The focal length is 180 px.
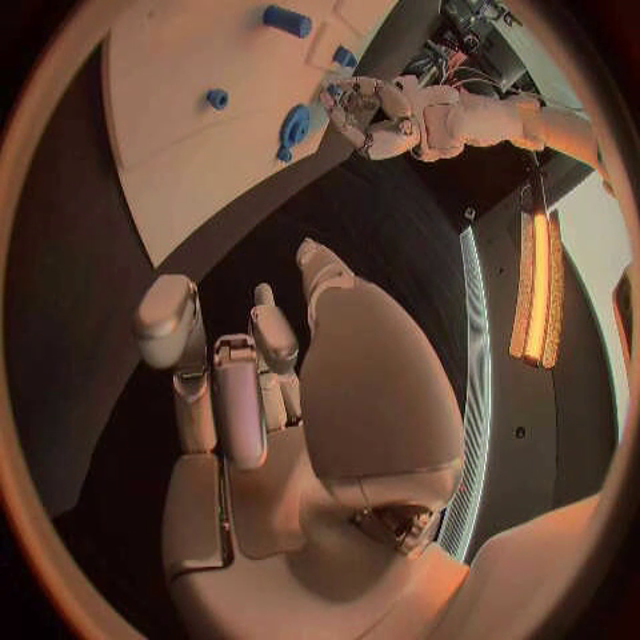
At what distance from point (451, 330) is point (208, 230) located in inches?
76.43

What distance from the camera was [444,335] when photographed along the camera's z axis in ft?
4.520

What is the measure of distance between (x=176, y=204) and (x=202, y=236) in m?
0.085

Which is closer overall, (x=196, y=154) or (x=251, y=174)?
(x=196, y=154)

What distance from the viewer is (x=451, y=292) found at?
1617mm

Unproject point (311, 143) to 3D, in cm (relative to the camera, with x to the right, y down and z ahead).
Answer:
(-1.0, -31.3, 32.8)

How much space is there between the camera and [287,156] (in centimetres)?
24.8

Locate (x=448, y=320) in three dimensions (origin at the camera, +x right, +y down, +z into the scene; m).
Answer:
(1.295, 0.018, 1.468)

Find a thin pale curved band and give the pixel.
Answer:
[475, 402]

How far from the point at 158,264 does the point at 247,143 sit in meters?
0.162

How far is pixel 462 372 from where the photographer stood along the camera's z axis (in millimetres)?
1432

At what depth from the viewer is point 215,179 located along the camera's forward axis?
0.562 feet

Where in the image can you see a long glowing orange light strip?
[538, 286]

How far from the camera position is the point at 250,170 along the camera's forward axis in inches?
8.62

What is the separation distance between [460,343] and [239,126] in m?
2.146

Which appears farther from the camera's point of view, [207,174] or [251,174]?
[251,174]

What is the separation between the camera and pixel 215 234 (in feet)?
0.821

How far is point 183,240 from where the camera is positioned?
0.605 ft
